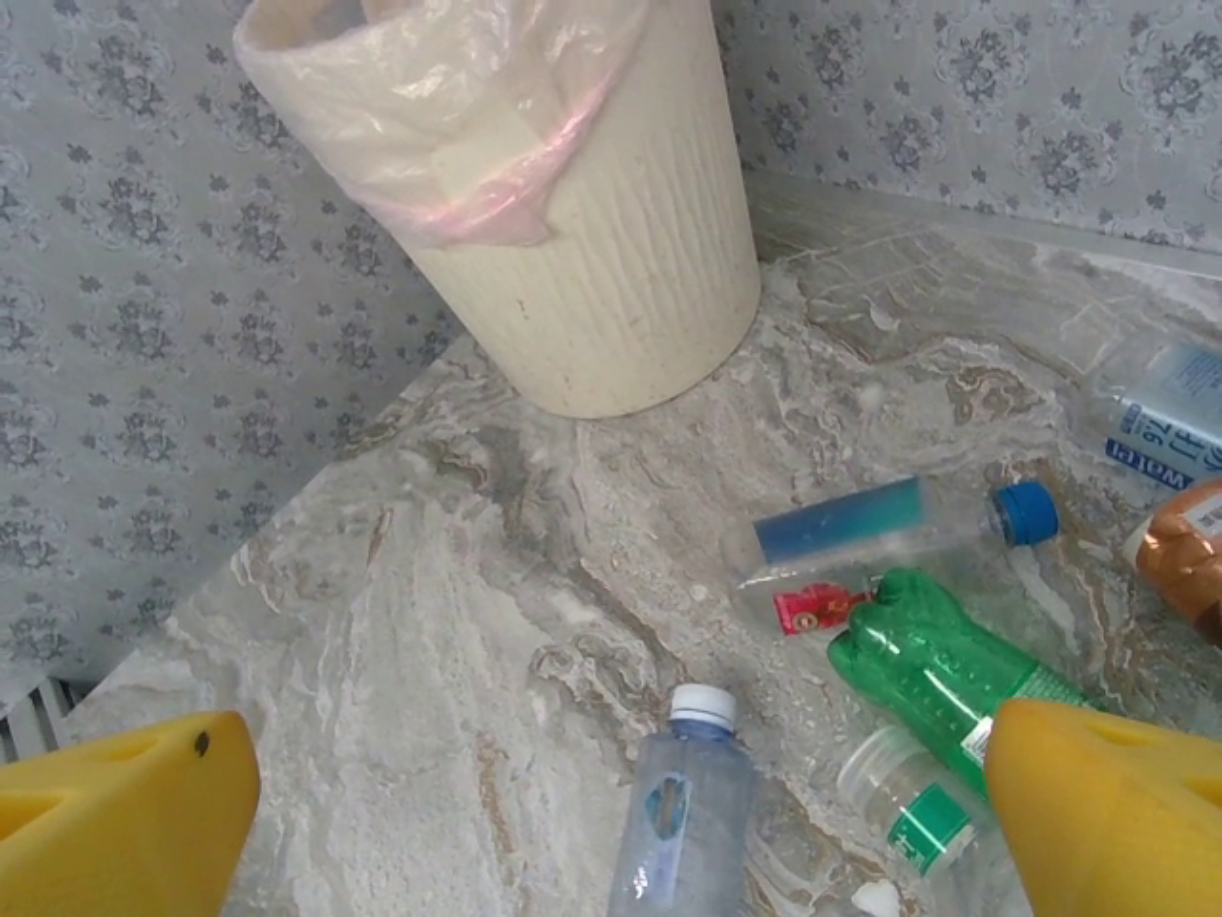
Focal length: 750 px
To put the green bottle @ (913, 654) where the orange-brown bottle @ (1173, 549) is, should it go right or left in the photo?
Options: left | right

right

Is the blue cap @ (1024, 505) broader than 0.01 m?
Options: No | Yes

Yes

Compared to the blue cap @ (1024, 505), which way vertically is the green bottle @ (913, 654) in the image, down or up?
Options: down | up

down

